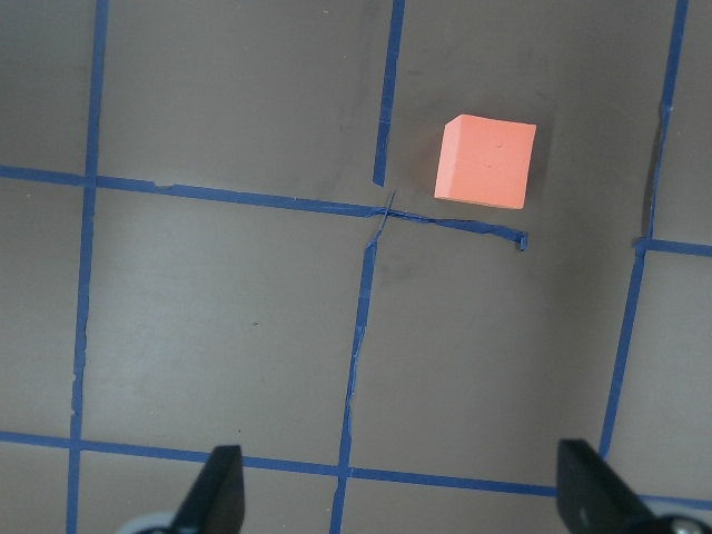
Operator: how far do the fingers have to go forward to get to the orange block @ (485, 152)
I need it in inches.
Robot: Roughly 9.4 inches.
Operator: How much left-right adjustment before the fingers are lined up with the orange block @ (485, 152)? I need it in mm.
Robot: Right: 81 millimeters.
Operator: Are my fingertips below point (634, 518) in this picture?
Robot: No.
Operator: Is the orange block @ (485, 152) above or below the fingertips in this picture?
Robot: Above.
